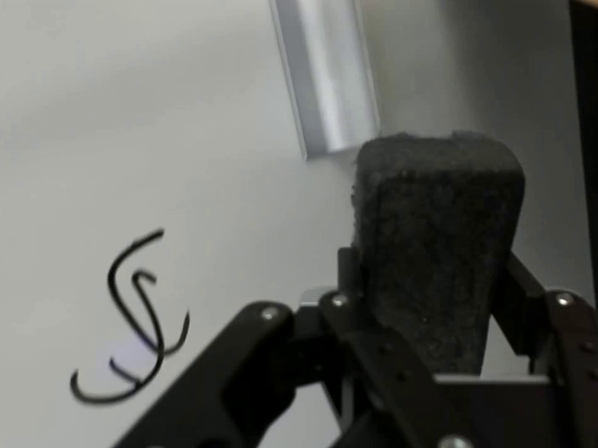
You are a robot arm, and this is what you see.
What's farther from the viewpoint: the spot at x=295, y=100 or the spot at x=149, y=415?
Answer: spot at x=295, y=100
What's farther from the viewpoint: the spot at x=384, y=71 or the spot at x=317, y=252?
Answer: spot at x=384, y=71
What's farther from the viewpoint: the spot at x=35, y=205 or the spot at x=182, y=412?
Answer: spot at x=35, y=205
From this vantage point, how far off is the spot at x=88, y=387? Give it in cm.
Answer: 27.8
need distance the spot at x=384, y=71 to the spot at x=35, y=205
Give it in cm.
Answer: 32.2
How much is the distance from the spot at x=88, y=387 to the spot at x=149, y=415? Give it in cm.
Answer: 22.2
